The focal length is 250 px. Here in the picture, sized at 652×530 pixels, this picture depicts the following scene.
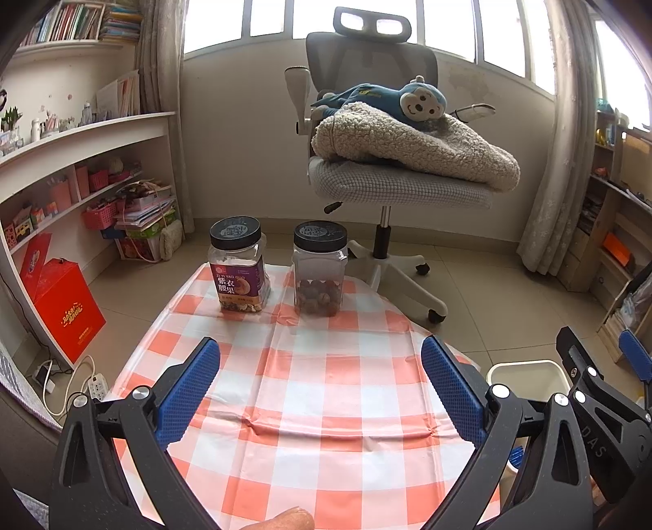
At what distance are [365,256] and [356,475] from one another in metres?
0.72

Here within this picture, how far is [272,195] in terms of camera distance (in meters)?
1.28

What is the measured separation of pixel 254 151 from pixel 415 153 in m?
0.95

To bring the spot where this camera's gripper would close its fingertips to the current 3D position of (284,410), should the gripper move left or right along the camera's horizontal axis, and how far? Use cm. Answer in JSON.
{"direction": "left", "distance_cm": 5.1}

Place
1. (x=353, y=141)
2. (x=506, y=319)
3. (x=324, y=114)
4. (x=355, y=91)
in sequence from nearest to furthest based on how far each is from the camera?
(x=353, y=141), (x=355, y=91), (x=324, y=114), (x=506, y=319)

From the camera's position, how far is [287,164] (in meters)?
1.18

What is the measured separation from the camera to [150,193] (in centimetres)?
97.7

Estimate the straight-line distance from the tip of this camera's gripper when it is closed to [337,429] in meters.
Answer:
0.24

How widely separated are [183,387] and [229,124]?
133.5cm

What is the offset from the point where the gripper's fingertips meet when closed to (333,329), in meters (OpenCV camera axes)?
(0.022, 0.074, 0.319)

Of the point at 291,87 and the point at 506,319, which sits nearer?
the point at 291,87

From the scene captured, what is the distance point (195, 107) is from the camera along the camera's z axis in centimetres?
101.0

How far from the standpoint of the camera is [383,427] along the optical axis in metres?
0.29

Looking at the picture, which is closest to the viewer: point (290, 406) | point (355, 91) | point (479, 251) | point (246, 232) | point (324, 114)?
point (290, 406)

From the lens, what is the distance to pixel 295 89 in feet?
1.80

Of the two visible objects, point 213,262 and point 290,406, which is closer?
point 290,406

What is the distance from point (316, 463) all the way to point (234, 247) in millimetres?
346

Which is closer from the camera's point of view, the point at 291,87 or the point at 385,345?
the point at 385,345

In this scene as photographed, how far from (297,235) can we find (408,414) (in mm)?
334

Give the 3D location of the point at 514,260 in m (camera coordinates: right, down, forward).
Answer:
(1.197, -0.057, 1.220)

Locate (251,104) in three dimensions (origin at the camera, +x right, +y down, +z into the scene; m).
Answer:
(-0.345, -0.821, 1.014)

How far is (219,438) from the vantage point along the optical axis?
0.27m

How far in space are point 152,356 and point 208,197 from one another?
1.13m

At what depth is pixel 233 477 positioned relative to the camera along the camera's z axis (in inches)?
8.66

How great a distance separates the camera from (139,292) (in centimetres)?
91.5

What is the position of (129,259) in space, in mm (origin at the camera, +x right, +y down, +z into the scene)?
(-1096, -58, 1132)

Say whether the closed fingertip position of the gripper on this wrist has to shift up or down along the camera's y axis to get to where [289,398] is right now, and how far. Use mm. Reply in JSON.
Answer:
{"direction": "down", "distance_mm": 153}
